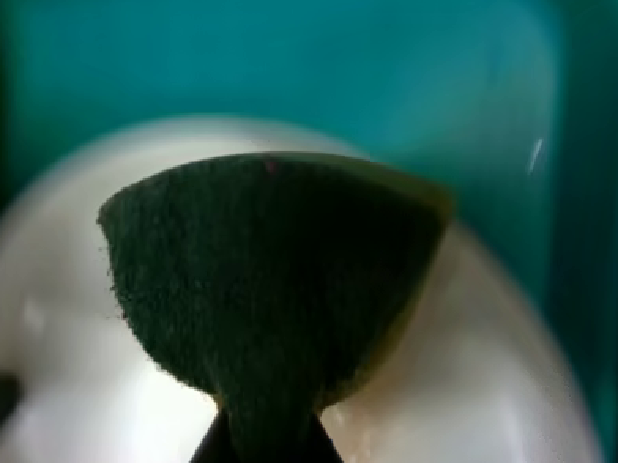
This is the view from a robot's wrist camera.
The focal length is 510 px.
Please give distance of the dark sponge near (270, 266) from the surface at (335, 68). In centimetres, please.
Close to 8 centimetres.
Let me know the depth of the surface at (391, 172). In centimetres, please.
13 centimetres.
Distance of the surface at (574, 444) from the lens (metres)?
Around 0.12 metres.
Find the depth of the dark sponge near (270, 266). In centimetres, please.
The depth is 8 centimetres.
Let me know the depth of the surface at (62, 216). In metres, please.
That's 0.16 metres.
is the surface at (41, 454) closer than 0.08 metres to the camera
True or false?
False
